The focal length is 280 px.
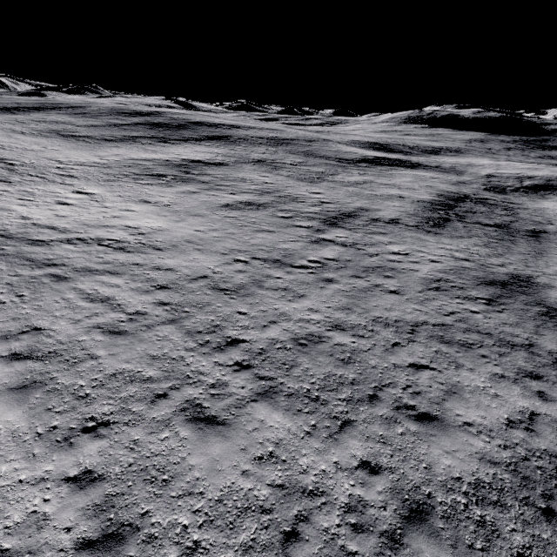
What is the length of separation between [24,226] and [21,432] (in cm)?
1254

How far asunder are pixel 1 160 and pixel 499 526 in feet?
130

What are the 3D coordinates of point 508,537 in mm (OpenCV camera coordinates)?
(4682, 5266, 5664)

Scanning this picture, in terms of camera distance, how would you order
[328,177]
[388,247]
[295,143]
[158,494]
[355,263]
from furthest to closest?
[295,143] → [328,177] → [388,247] → [355,263] → [158,494]

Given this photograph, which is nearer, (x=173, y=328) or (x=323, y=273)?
(x=173, y=328)

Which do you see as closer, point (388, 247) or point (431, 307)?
point (431, 307)

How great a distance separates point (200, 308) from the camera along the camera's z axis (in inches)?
410

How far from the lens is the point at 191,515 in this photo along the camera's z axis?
5.14 meters

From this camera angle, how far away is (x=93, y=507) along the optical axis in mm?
4996

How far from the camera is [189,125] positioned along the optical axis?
62.1 meters

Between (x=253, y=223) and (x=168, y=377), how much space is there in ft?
44.5

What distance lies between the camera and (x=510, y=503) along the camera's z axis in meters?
6.20

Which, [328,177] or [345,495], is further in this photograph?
[328,177]

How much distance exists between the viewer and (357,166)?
4259 cm

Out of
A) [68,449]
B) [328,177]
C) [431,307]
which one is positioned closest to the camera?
[68,449]

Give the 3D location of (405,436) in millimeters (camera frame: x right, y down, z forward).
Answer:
(3275, 4086, 7203)

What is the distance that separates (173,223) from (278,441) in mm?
14871

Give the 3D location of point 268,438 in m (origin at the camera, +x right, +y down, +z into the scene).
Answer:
(-0.24, 3.80, 6.63)

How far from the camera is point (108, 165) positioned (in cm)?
2992

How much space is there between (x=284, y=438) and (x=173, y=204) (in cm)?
1902

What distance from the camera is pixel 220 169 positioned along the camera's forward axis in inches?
1336

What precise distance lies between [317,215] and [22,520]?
21.1 m

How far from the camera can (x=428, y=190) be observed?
32000mm
